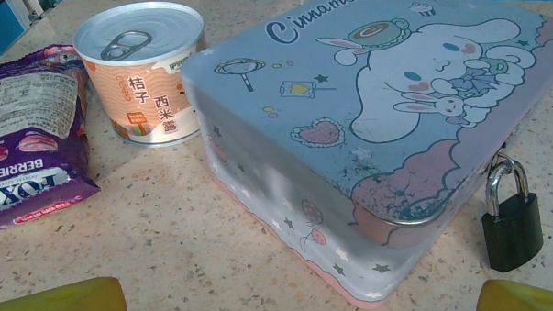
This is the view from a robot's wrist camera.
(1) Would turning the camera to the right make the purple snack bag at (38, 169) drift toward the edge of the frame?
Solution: yes
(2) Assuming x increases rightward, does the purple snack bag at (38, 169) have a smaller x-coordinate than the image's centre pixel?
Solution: yes
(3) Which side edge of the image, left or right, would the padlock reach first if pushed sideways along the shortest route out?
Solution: right
